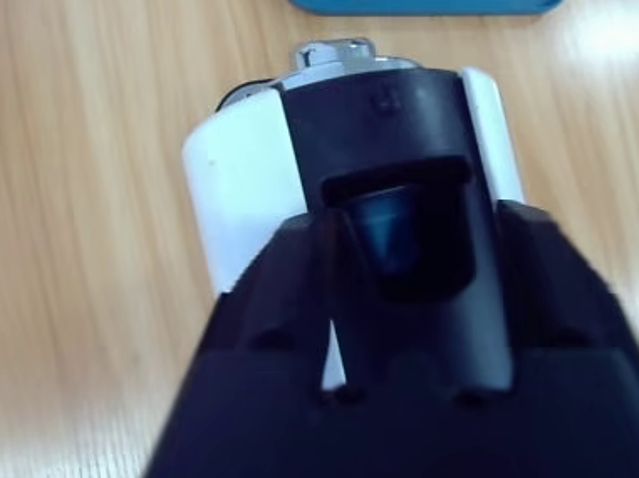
Prompt: Tell me the distance from the camera to the spot at (151, 356).
Response: 32.0 cm.

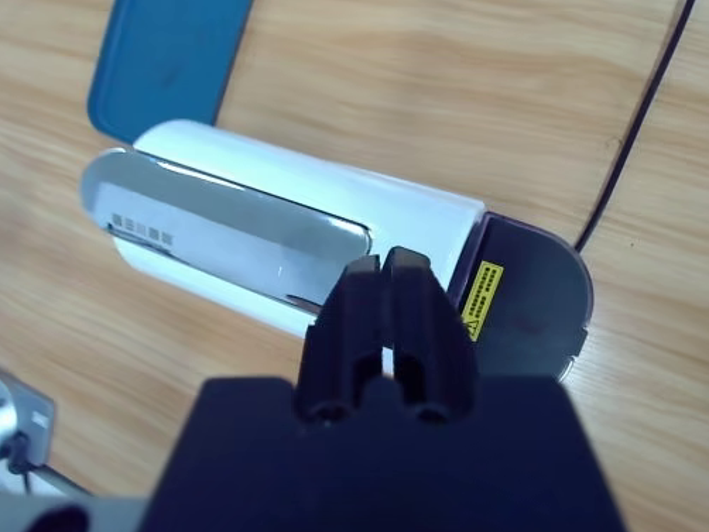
Prompt: Tell me the distance from the camera to the spot at (541, 363).
Response: 22.2 cm.

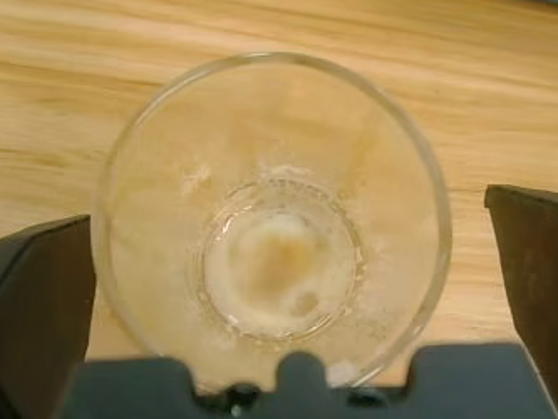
Prompt: Tell me the distance from the camera to the spot at (521, 41).
Response: 20.0 cm.

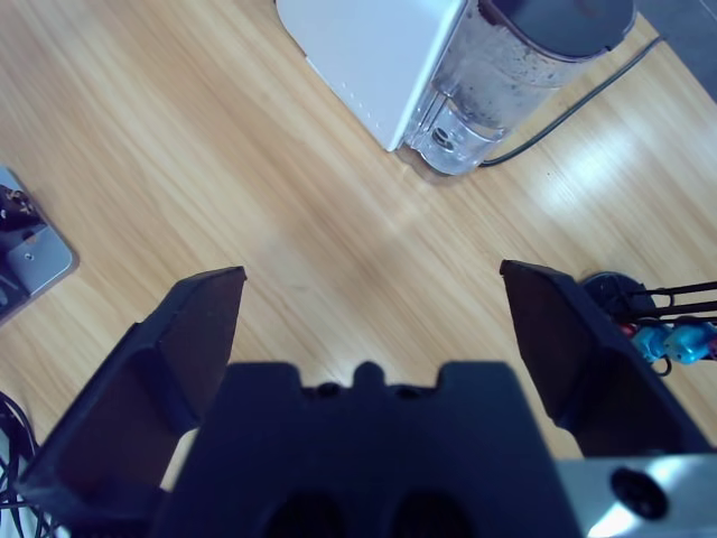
Prompt: Tell me the distance from the camera to the spot at (133, 112).
Response: 29.2 cm.

